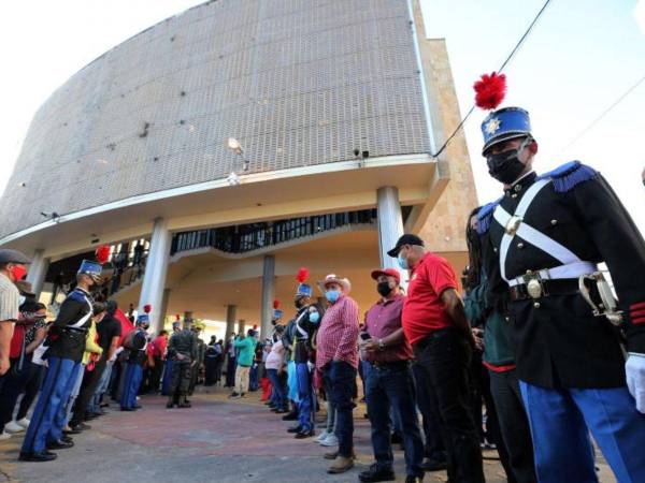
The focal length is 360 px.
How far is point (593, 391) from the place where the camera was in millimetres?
1140

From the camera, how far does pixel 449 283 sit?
2.29 m

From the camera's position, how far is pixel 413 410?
2.68 metres

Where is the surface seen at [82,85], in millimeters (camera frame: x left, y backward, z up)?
(10828, -16219, 7049)

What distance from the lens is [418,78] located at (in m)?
9.80

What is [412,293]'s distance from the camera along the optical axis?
98.3 inches

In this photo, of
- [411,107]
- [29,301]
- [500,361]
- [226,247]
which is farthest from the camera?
[226,247]

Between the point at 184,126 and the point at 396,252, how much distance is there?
10973 mm

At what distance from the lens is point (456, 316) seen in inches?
86.5

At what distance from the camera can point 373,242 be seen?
13.5 m

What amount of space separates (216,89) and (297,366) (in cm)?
1027

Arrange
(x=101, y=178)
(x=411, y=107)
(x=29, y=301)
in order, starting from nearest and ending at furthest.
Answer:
(x=29, y=301) < (x=411, y=107) < (x=101, y=178)

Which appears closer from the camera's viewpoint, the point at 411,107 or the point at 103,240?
the point at 411,107

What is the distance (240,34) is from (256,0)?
1.68 m

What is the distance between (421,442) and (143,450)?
2.83 m

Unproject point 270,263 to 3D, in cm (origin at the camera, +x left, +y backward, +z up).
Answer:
(217, -1496, -92)

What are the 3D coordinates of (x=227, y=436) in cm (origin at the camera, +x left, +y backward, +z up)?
(118, -445, -241)

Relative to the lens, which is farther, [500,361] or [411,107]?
[411,107]

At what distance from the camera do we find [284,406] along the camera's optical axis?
687 cm

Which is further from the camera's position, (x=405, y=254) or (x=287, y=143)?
(x=287, y=143)

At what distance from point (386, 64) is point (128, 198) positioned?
894cm

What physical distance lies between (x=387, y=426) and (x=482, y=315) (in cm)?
120

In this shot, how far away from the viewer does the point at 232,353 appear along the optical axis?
1344 centimetres
